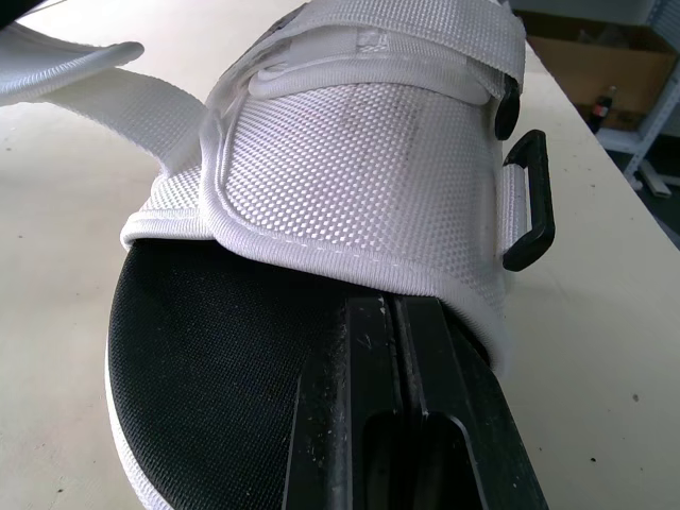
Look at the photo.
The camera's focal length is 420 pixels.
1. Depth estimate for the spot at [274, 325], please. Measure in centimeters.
9.9
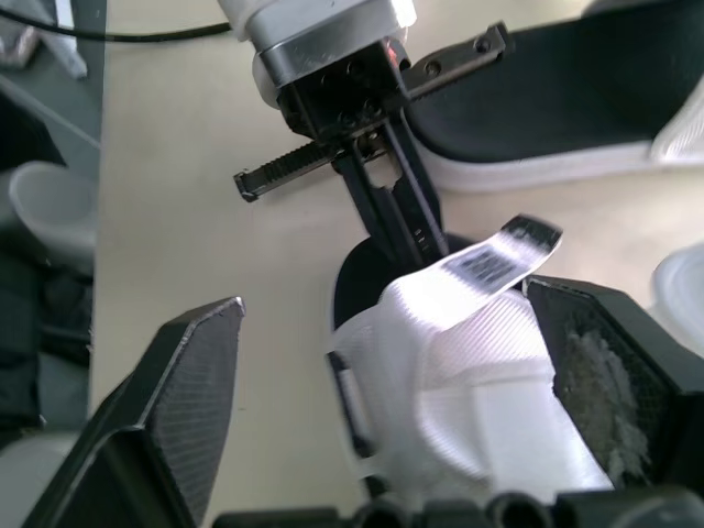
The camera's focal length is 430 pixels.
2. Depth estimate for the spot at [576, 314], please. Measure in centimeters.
8.0
